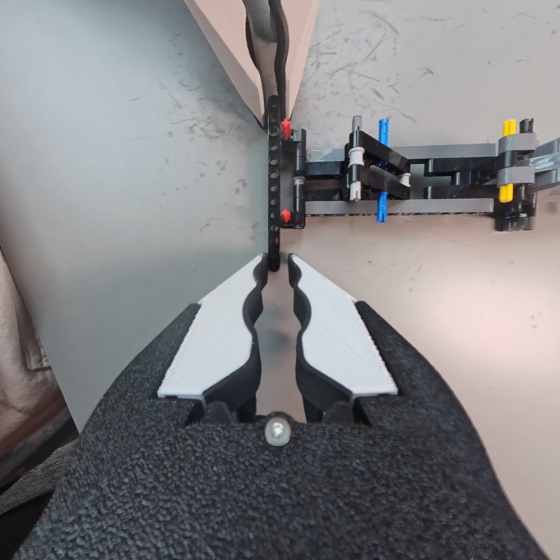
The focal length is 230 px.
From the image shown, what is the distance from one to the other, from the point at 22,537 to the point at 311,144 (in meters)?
0.428

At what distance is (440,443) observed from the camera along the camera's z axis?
5.3cm

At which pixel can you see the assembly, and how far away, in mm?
(379, 157), 126 mm

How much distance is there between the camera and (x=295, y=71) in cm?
12.7

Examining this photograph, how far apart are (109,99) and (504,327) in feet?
0.993

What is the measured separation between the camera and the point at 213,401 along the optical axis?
0.207 feet

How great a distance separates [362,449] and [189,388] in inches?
1.77

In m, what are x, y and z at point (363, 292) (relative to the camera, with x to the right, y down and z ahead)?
(0.057, 0.008, 0.160)

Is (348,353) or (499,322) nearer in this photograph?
(348,353)

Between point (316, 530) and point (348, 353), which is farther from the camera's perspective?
point (348, 353)

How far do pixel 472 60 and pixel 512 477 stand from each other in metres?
0.293

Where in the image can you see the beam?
(274, 181)

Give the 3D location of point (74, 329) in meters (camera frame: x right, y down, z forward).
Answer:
(-0.131, 0.032, 0.150)

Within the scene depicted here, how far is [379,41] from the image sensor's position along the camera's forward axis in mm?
154

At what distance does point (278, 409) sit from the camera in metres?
0.160

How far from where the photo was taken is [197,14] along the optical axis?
0.104m

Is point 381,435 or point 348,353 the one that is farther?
point 348,353

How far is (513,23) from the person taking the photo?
15.8 cm

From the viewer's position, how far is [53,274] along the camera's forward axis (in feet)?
0.487
